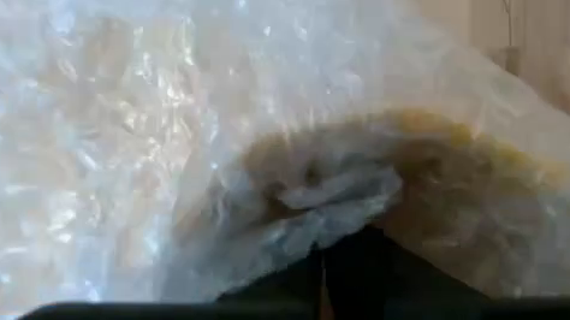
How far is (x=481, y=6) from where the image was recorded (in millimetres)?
150

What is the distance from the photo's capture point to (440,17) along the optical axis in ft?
0.499

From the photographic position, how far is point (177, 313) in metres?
0.034

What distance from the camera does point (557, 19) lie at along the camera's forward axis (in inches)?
5.76

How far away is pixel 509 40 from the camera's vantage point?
149 mm

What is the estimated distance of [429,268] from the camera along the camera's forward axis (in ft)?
0.221

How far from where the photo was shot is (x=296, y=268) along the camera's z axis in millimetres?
66

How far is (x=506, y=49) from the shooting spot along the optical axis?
5.88 inches

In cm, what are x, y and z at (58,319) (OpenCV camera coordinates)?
(-2.0, 1.4, 3.3)

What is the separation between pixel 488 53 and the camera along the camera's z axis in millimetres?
150
